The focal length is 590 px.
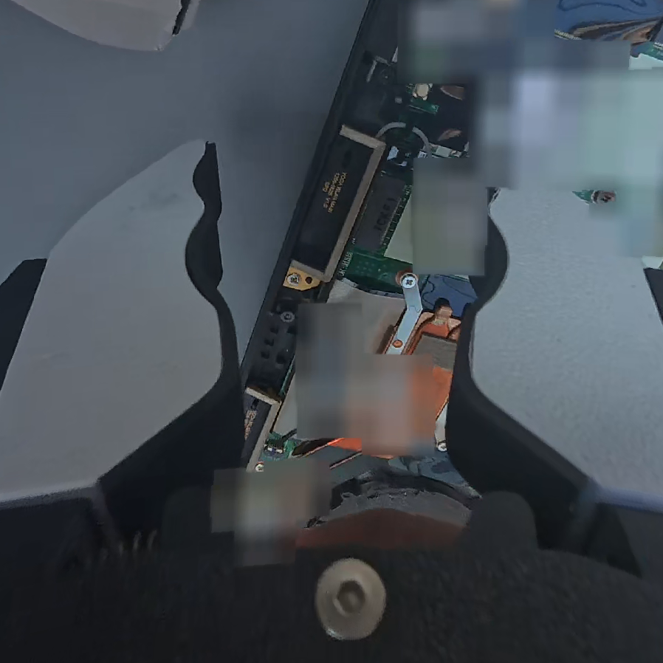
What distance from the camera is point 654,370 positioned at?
7.7cm

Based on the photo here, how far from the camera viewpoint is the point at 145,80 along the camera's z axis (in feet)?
0.46

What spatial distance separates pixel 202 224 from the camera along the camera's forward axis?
98 mm

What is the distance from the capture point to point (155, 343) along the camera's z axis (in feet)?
0.26

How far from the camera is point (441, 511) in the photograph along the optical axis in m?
0.23

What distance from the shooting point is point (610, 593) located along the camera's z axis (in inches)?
2.23

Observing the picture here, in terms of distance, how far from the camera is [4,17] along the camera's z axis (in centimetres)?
12.9

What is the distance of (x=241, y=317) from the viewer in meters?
0.19

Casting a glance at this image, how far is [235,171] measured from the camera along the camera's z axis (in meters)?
0.16
